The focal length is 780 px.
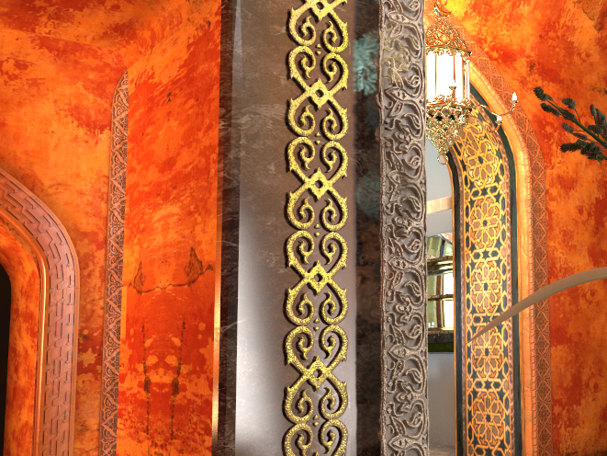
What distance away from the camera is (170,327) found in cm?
319

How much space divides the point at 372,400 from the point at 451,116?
378 centimetres

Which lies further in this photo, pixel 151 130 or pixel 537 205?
pixel 537 205

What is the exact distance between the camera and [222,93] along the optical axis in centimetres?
290

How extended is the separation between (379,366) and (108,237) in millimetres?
3301

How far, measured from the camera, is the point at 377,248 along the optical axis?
308 cm

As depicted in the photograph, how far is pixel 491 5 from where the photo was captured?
7652 mm

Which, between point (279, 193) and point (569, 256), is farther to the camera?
point (569, 256)

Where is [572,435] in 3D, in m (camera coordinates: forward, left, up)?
(7.70, -2.76, -2.16)

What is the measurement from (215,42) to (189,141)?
1.27ft

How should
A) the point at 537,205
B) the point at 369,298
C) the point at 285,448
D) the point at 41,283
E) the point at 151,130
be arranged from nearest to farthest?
the point at 285,448
the point at 369,298
the point at 151,130
the point at 41,283
the point at 537,205

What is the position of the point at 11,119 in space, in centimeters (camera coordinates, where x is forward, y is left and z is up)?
(572, 182, 70)

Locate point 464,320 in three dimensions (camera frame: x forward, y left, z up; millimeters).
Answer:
(8405, -1734, -1011)

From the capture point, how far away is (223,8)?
2949 mm

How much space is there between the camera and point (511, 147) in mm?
7820

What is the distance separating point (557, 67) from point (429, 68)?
2.77 meters

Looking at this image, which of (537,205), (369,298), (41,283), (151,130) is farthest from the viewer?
(537,205)

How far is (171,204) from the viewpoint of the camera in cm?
327

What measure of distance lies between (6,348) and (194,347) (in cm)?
377

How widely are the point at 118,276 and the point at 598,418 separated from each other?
16.7 feet

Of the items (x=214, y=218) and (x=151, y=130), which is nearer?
(x=214, y=218)

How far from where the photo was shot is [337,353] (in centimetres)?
295

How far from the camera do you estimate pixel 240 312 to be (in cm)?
280
